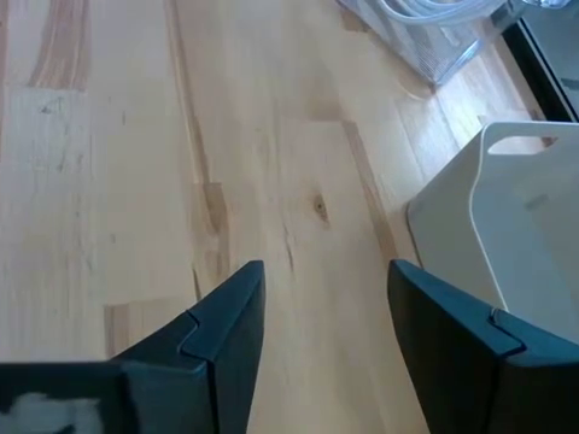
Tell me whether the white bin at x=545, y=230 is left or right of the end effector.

right

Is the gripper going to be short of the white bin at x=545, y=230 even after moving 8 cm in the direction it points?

yes

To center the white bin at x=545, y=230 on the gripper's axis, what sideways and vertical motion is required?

18.2 cm right, then 6.2 cm down

